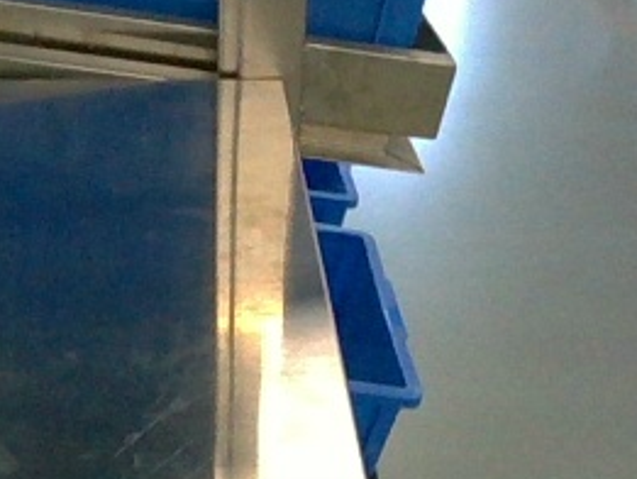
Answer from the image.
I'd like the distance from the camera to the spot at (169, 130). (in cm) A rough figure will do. 67 cm
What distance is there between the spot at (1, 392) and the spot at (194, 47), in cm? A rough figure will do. 42 cm
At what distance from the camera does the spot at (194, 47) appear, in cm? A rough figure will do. 78 cm
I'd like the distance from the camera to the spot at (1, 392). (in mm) 419 mm
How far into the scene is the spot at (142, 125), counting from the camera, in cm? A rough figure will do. 67 cm
